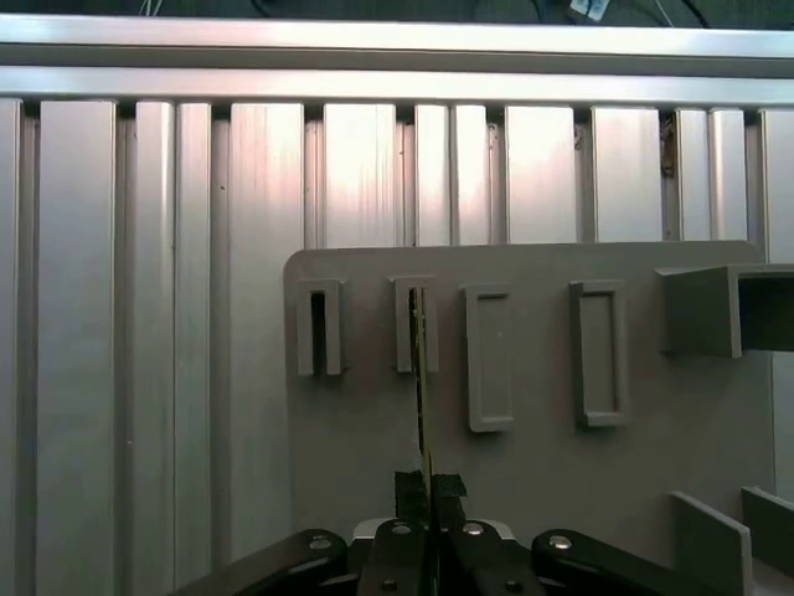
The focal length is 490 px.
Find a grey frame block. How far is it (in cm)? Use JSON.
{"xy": [726, 311], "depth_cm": 17.4}
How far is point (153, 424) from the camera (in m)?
0.205
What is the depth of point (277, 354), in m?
0.208
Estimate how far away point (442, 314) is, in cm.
20.3
